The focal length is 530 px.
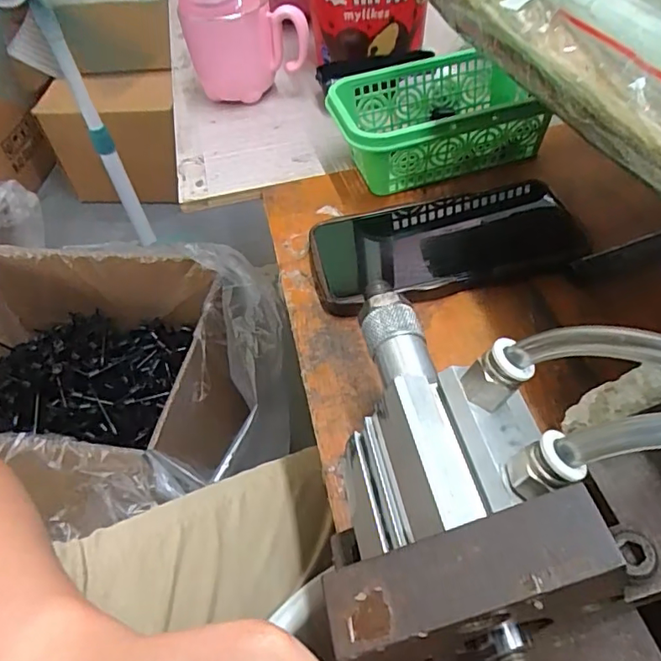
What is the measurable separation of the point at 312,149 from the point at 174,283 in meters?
0.435

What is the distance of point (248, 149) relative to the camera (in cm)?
45.0

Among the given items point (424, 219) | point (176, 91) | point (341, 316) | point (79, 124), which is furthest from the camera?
point (79, 124)

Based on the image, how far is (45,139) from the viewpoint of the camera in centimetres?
152.4

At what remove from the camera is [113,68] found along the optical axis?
1.457 meters

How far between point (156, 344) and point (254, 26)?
0.530 metres

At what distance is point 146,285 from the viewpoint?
0.813 meters

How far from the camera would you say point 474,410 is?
164 mm

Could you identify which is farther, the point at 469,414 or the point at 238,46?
the point at 238,46

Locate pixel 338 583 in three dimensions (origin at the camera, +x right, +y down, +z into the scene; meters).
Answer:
(0.002, 0.064, 0.140)

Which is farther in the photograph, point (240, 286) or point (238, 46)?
point (240, 286)

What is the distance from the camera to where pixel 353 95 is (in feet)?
1.298

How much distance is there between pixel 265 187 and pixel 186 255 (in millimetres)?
362

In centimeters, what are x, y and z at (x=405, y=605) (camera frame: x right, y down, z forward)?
(1.8, 6.6, 13.1)

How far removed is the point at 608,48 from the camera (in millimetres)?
197

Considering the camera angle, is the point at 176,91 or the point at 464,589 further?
the point at 176,91

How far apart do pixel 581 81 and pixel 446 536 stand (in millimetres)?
173

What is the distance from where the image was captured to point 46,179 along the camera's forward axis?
1658 millimetres

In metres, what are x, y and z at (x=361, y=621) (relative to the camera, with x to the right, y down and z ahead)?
(0.008, 0.070, 0.133)

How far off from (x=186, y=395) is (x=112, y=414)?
19.7 cm

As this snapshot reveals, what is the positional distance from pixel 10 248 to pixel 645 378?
861 mm

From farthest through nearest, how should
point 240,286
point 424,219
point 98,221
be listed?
1. point 98,221
2. point 240,286
3. point 424,219

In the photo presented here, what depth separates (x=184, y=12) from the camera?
439mm
